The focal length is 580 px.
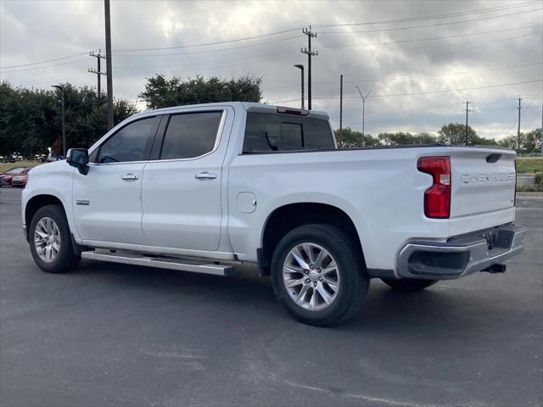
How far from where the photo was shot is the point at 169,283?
6.96 meters

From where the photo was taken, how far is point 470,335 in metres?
4.96

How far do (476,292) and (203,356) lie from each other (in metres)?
3.54

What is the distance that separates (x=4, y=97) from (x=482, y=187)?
59063mm

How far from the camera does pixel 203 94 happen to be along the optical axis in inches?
1863

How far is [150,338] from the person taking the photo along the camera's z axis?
4848mm

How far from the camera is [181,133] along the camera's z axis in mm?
6262

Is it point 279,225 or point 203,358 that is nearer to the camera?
point 203,358

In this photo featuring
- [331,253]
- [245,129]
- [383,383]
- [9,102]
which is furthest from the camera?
[9,102]

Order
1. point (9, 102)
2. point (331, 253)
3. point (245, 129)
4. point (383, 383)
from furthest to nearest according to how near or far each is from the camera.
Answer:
1. point (9, 102)
2. point (245, 129)
3. point (331, 253)
4. point (383, 383)

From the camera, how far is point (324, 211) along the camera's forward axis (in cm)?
532

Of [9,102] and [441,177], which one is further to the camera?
[9,102]

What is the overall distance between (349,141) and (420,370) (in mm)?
67645

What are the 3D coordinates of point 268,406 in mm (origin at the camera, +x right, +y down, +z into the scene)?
(-18, 1253, 3557)

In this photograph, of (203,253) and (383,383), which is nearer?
(383,383)

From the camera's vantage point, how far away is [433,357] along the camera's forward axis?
4422 millimetres

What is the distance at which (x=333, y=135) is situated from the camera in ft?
23.3

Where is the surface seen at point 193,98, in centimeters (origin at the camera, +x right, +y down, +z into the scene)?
(-643, -858, 4722)

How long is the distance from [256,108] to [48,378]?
3.29 metres

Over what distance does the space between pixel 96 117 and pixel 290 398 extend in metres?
48.4

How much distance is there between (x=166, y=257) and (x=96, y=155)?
1.61 metres

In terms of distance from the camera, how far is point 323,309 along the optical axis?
502 cm

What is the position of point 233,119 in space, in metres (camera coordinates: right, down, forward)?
(-0.38, -0.85, 5.86)
